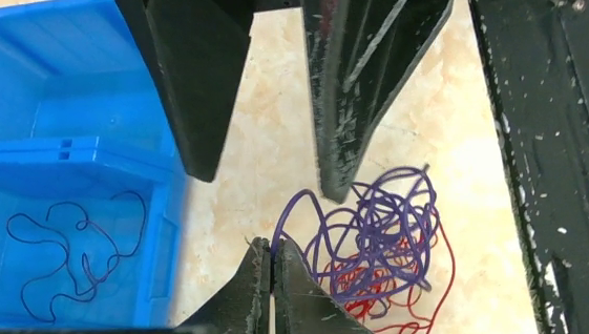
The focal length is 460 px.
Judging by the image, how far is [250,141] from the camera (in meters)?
0.451

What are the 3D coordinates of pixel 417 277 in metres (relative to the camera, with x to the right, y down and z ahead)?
(0.099, 0.090, 0.367)

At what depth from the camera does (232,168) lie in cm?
44.7

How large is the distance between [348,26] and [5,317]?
17.76 inches

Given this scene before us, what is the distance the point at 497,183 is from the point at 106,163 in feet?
1.051

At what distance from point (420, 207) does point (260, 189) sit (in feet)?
0.480

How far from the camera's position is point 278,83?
0.465m

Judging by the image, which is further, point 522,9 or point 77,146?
point 522,9

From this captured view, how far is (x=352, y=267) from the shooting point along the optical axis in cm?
37.5

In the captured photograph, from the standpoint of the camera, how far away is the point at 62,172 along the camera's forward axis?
1.270 feet

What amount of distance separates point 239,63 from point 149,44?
0.148ft

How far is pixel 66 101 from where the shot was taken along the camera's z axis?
52.6 centimetres

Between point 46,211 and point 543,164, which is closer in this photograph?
point 543,164

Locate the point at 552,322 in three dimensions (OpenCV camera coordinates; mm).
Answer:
(193, 117, 339)

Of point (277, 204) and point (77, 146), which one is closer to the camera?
point (77, 146)

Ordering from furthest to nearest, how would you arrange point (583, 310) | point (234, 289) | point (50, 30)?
point (50, 30) → point (583, 310) → point (234, 289)

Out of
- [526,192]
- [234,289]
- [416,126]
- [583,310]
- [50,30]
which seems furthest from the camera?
[50,30]

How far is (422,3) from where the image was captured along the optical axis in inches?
6.07

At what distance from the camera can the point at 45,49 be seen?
48.8cm

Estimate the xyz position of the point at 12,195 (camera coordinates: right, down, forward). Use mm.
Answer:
(-307, 31, 476)

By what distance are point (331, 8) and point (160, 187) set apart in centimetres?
31.1

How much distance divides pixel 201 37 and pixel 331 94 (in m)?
0.071

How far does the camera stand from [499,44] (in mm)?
419
